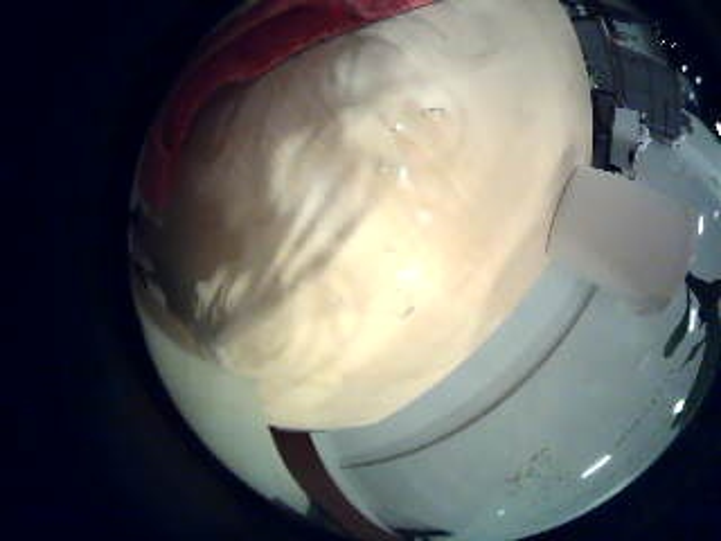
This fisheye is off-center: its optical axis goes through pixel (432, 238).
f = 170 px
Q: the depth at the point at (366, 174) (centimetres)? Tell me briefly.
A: The depth of the point at (366, 174) is 6.4cm.
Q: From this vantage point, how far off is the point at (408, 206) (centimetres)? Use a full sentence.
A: Seen from the camera, the point at (408, 206) lies at a depth of 8.1cm.
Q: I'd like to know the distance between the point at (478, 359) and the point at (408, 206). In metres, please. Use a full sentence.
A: The Euclidean distance from the point at (478, 359) to the point at (408, 206) measures 0.803m.
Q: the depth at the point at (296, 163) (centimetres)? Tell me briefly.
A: The point at (296, 163) appears at a camera distance of 4.7cm.
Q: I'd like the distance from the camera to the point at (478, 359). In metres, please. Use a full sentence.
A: In camera coordinates, the point at (478, 359) has a depth of 0.628m.
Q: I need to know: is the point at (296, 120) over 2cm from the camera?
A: yep
